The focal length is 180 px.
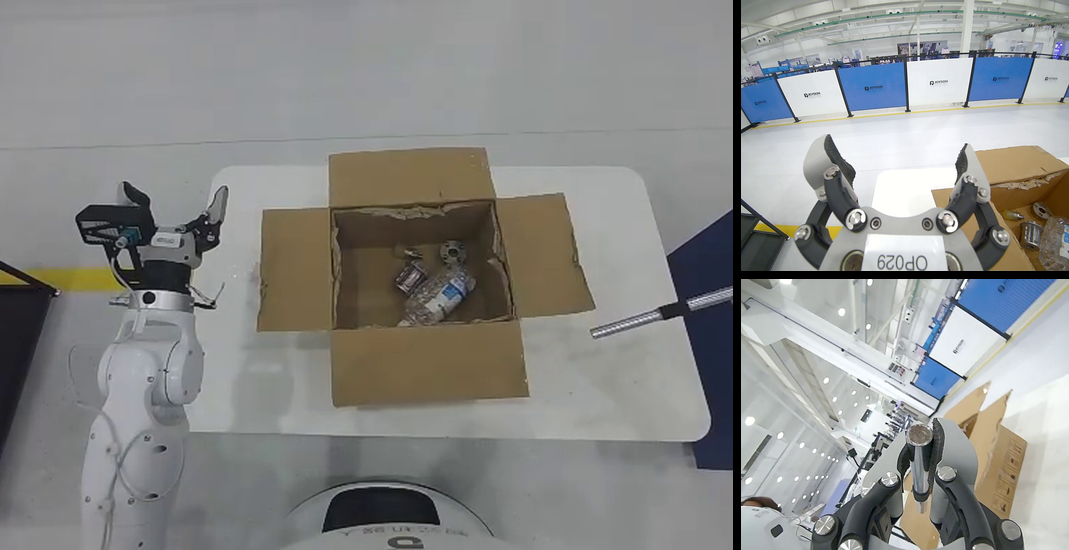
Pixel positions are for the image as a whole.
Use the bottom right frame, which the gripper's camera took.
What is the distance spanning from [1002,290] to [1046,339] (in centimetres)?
122.2

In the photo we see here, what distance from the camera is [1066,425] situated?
0.366 metres

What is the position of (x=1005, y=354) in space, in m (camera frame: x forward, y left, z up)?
(2.701, -1.515, 0.933)

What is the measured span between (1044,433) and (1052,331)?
1991mm

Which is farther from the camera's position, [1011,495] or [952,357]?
[952,357]

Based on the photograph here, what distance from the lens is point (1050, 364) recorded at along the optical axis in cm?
151.8

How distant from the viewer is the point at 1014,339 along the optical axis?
8.717 ft

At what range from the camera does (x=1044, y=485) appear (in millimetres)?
342

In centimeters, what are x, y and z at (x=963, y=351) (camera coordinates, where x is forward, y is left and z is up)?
(373.8, -117.0, 129.3)

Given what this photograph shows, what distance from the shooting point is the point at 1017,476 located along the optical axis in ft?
1.374

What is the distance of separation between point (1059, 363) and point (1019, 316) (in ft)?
5.635

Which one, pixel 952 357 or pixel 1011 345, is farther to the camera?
pixel 952 357

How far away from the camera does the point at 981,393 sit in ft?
1.645

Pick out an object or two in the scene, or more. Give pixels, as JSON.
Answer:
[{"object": "metal rod", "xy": [919, 458]}]

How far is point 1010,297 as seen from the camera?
8.258ft

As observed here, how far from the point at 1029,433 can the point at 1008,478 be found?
0.494ft

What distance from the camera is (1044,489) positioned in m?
0.337
